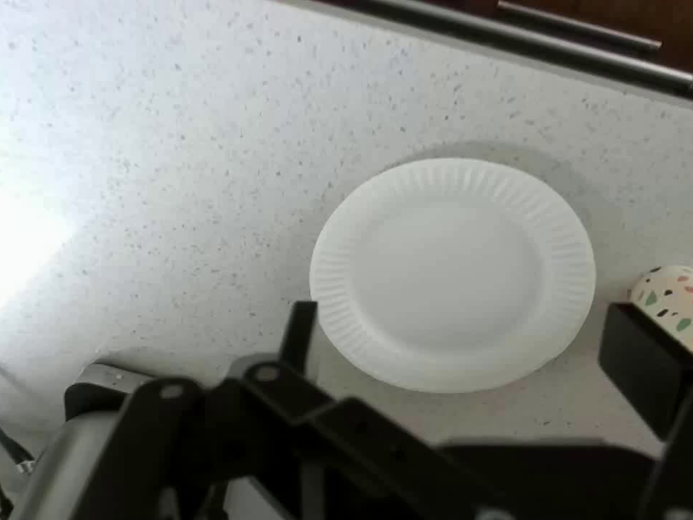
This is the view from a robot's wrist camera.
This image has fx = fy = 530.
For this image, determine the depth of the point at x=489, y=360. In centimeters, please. About 44.7 centimeters from the camera.
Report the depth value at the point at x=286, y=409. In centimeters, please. Maybe 10.3 centimeters.
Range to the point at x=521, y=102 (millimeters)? Close to 332 millimeters.
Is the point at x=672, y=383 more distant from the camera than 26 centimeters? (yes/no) no
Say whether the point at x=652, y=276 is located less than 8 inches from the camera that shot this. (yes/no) no
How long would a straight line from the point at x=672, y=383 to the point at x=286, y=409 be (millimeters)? Around 92 millimeters.
